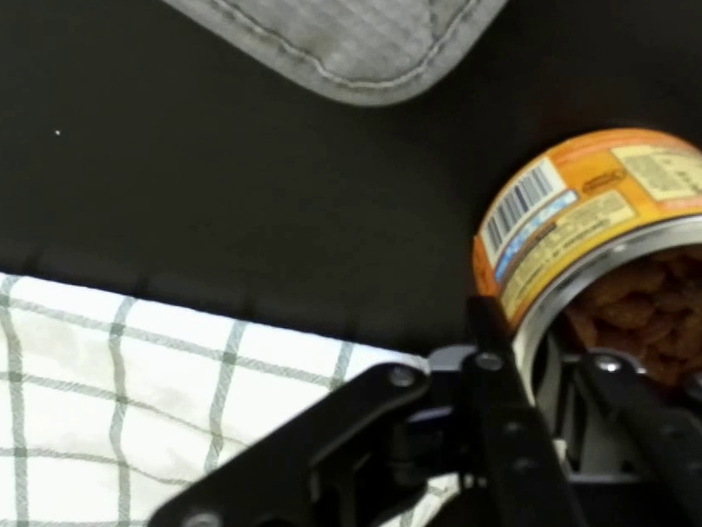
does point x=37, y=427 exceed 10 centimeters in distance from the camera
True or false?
True

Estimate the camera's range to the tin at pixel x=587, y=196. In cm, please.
Maybe 15.3 centimeters.

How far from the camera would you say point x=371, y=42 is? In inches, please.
Depth: 6.6 inches.

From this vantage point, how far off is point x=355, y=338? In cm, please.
I'd say 23.2 centimeters.

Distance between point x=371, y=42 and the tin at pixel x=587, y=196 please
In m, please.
0.070 meters or so.

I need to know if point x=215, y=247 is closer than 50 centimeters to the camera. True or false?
True

